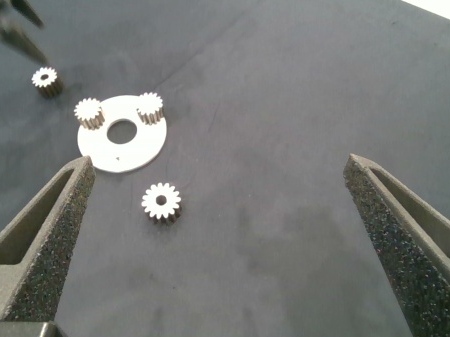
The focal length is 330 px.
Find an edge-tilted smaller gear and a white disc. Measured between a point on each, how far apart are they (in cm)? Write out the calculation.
Edge-tilted smaller gear: pixel (46, 80), depth ≈ 53.3 cm
White disc: pixel (117, 158), depth ≈ 48.2 cm
Difference across the image ≈ 18.5 cm
Depth difference = 53.3 − 48.2 = 5.1 cm
Total distance = √(difference across the image² + depth difference²) = √(18.5² + 5.1²) = 19.2 cm
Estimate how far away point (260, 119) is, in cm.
50.7
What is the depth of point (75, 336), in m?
0.392
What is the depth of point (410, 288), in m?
0.086
